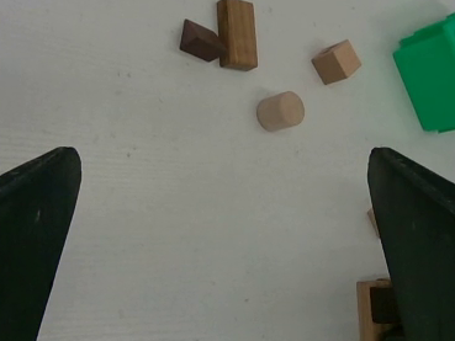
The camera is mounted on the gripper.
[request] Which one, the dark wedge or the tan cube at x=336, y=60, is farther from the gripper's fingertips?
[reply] The tan cube
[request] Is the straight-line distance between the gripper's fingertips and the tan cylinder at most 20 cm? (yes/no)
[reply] No
